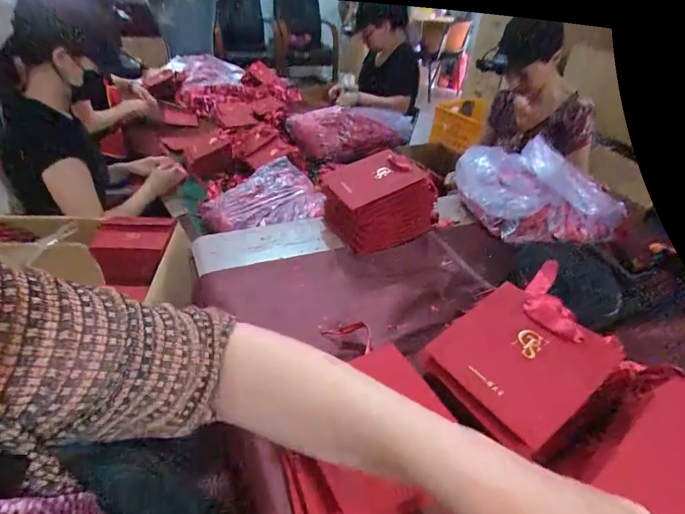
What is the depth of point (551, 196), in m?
0.662
